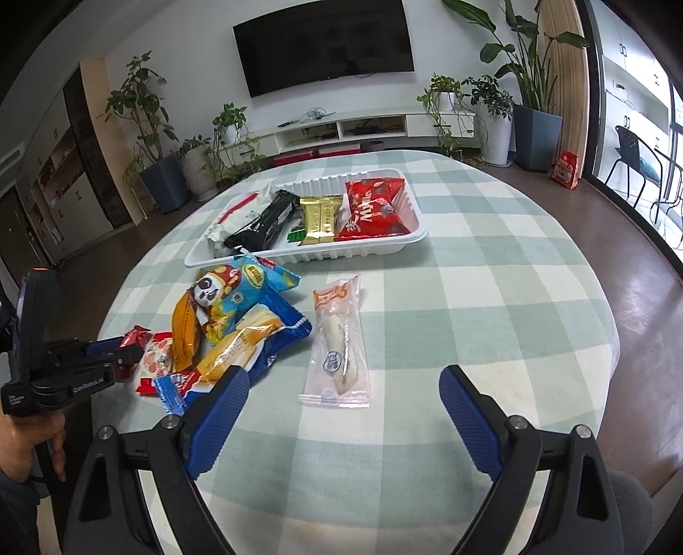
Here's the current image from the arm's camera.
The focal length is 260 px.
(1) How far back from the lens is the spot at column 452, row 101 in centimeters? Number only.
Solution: 137.5
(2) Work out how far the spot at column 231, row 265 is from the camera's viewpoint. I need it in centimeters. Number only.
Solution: 22.4
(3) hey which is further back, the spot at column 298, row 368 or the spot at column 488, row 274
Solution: spot at column 488, row 274
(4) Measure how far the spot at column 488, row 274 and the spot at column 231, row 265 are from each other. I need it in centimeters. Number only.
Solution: 24.3
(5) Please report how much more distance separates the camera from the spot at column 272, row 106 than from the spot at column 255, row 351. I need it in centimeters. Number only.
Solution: 152.4
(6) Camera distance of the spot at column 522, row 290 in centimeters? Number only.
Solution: 20.5
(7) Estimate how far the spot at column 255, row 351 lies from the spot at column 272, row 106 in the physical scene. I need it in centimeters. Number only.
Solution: 227.8
